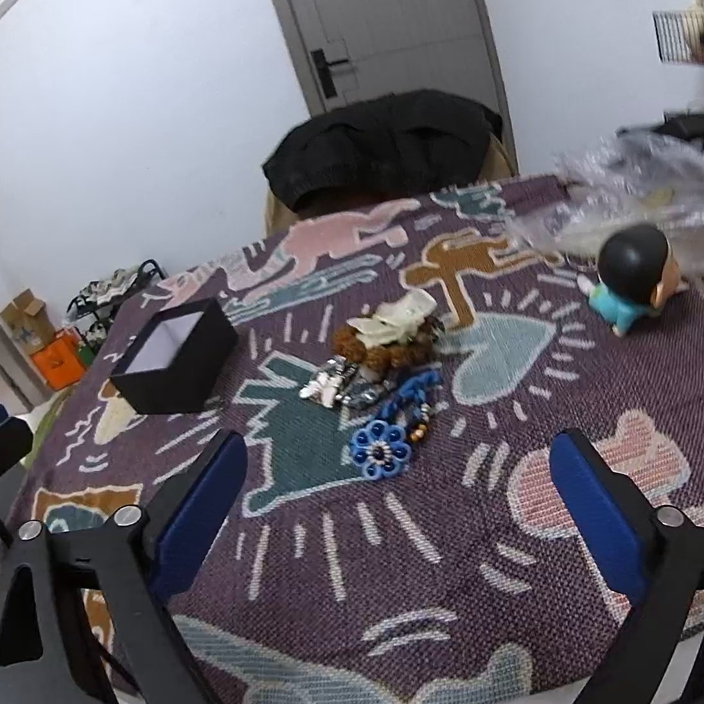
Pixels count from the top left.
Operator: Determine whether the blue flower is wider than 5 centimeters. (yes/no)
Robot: No
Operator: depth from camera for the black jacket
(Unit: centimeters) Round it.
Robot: 72
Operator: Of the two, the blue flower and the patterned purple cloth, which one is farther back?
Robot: blue flower
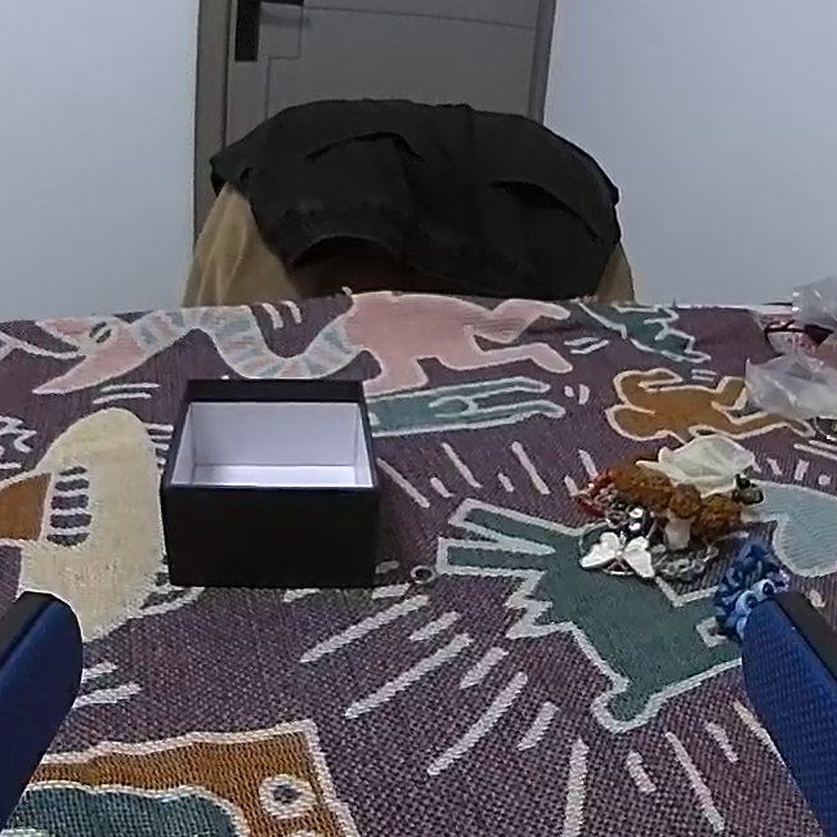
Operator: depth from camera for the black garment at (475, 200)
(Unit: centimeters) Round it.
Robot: 91
